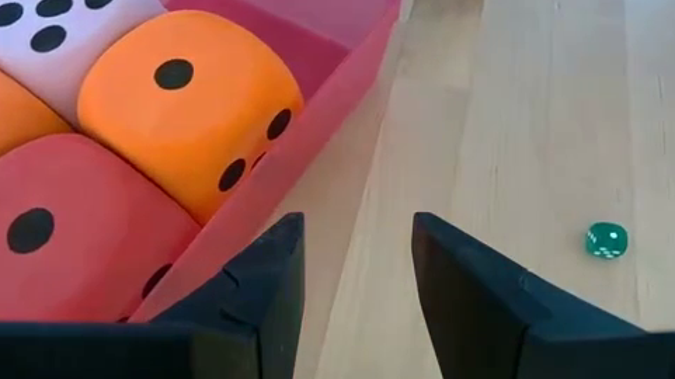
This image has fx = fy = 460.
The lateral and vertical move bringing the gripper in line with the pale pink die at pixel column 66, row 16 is 12.5 cm left and 4.4 cm up.
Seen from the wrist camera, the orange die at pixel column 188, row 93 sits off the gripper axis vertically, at 1.5 cm up.
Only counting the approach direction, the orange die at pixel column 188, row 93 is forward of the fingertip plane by 8.9 cm.
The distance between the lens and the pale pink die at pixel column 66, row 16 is 21.1 cm.
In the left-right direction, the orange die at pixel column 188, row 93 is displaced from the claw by 6.1 cm left.
